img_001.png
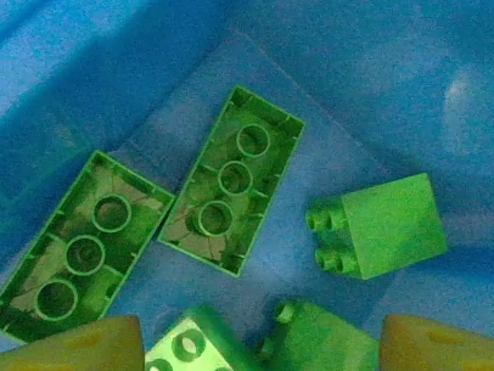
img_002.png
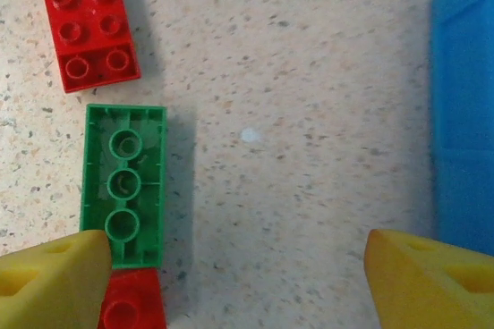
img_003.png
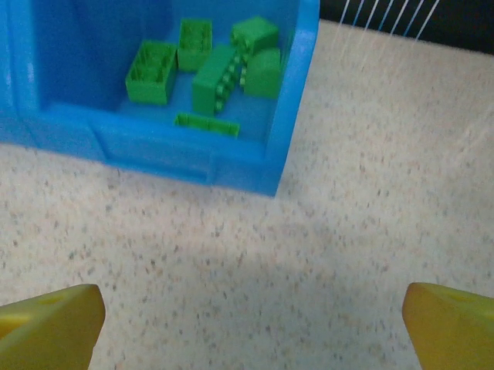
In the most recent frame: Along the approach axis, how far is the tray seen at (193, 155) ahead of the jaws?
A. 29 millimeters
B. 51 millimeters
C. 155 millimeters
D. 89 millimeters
D
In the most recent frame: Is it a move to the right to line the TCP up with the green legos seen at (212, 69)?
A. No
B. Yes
A
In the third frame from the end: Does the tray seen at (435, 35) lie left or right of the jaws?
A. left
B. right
B
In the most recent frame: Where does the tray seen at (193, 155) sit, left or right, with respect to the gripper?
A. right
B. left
B
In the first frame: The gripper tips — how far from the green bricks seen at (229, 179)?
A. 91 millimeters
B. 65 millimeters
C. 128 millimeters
A
